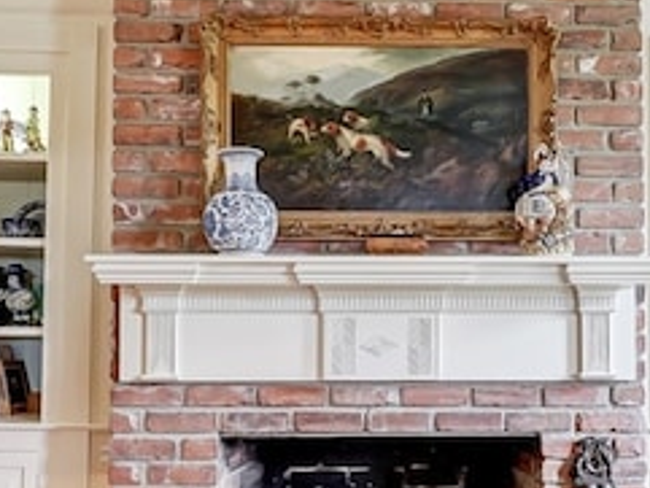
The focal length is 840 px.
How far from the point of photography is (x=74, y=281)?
2906 mm

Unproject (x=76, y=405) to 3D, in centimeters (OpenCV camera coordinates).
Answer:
(-83, 55, 285)

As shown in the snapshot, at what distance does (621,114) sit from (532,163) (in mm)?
330

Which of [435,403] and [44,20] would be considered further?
[44,20]

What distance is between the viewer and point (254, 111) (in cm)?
271

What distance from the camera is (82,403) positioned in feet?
9.36

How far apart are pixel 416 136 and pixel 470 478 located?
1.23m

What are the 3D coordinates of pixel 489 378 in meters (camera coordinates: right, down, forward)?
(0.50, 0.41, 2.48)

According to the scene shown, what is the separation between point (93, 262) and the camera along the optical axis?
245 cm

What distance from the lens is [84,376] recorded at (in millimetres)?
2863

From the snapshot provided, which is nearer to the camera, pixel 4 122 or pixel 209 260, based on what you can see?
pixel 209 260

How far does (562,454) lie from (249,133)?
4.57 ft

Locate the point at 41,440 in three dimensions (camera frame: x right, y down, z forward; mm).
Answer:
(-953, 672, 2849)

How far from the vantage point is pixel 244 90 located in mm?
2718

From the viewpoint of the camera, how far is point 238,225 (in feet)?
8.20

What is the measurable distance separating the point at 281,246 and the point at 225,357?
392 mm

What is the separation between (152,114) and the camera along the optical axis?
2712 mm

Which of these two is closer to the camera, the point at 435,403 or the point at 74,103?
the point at 435,403

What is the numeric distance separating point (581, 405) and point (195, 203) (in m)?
1.35

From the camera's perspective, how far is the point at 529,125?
2.66 m

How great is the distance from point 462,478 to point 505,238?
2.99 feet
